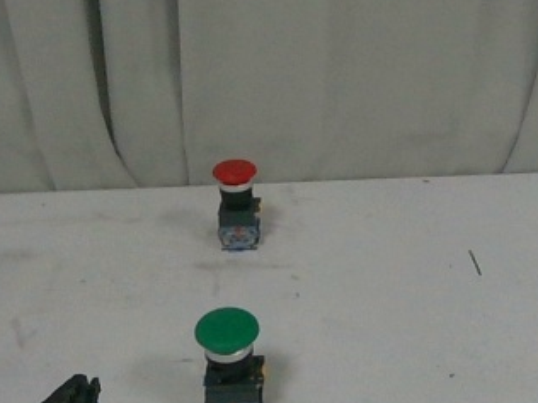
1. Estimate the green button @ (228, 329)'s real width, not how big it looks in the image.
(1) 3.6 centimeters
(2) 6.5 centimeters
1
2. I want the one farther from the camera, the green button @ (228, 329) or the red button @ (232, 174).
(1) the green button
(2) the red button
2
